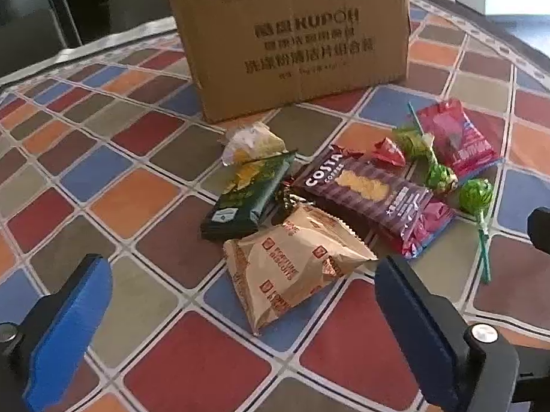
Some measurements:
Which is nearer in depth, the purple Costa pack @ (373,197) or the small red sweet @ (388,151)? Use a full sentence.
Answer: Comparing how far the purple Costa pack @ (373,197) and the small red sweet @ (388,151) are from the camera, the nearer is the purple Costa pack.
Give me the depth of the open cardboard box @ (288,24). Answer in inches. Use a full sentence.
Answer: The depth of the open cardboard box @ (288,24) is 12.6 in.
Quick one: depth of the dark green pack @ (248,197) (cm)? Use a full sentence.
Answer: The estimated depth of the dark green pack @ (248,197) from the camera is 25.1 cm.
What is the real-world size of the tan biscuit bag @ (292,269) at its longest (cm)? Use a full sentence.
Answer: The object referred to as the tan biscuit bag @ (292,269) is roughly 7.6 cm long.
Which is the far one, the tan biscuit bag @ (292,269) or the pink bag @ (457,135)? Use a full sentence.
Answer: Out of the tan biscuit bag @ (292,269) and the pink bag @ (457,135), the one further from the camera is the pink bag.
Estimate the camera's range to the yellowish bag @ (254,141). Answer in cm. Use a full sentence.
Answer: The depth of the yellowish bag @ (254,141) is 29.5 cm.
